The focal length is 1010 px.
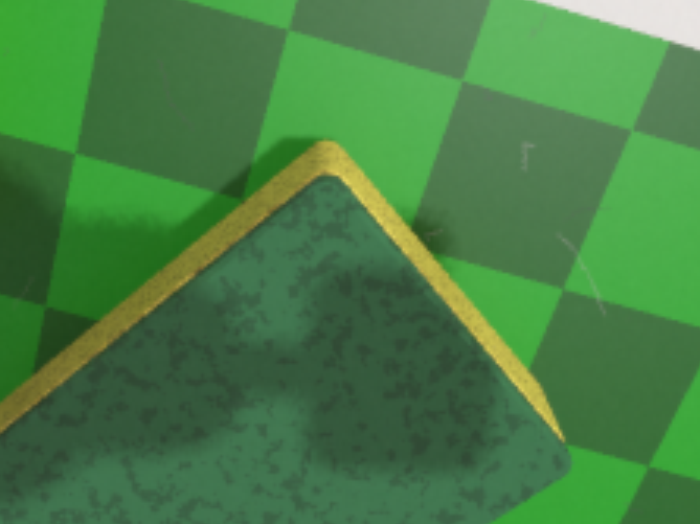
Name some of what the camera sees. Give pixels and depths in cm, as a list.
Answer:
- sponge (240, 453): 18.6 cm

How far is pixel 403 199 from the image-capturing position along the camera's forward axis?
0.202 m

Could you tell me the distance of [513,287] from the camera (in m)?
0.210

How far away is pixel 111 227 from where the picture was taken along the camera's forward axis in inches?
7.96

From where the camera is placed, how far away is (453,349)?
180 mm

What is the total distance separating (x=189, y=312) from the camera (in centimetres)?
17.6

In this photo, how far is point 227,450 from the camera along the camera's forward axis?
0.186 metres

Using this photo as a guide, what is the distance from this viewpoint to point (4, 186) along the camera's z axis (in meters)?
0.199

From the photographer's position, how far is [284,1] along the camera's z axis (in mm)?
189
